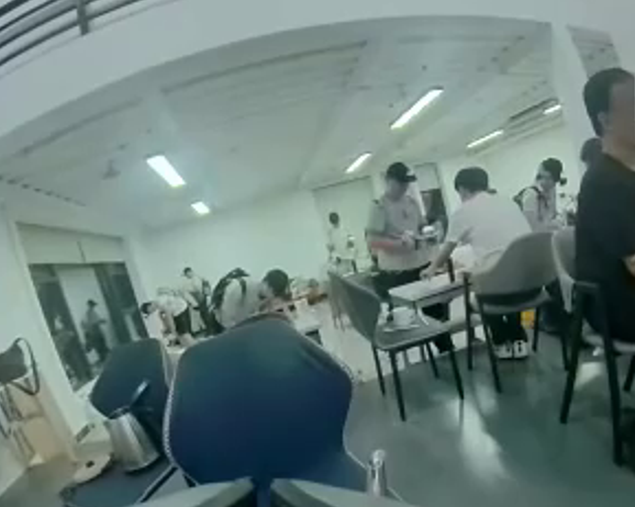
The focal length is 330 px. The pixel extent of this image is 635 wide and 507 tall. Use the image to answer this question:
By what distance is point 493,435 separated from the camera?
139.9 cm

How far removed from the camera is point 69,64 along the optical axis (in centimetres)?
196.8

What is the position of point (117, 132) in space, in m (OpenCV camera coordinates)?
(-2.075, -1.386, 3.165)

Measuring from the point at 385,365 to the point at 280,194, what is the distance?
181.56 inches

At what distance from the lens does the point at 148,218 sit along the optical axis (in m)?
5.991

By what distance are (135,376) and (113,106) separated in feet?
8.866

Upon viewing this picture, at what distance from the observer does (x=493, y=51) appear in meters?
3.902

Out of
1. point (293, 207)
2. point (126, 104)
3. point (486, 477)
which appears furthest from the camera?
point (293, 207)

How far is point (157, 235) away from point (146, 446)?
591.3 centimetres

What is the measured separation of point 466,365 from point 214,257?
524.3 cm

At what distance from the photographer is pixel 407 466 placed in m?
1.338

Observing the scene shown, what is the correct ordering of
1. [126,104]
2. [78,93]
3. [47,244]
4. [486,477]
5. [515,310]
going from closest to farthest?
[486,477] < [515,310] < [78,93] < [126,104] < [47,244]

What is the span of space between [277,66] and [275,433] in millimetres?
3313

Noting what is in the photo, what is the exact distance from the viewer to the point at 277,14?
2245mm

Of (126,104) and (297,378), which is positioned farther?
(126,104)

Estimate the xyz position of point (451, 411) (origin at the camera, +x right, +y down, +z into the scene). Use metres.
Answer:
(0.776, 0.847, 1.696)

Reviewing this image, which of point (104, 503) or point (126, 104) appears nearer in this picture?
point (104, 503)

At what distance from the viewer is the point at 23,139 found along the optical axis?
207.0cm

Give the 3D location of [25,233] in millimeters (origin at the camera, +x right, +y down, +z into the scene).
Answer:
(-3716, -425, 3353)

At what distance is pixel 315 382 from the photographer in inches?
31.76

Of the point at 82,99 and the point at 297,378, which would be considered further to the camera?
the point at 82,99

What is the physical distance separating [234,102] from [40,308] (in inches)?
129.70

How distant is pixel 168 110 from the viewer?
9.778ft
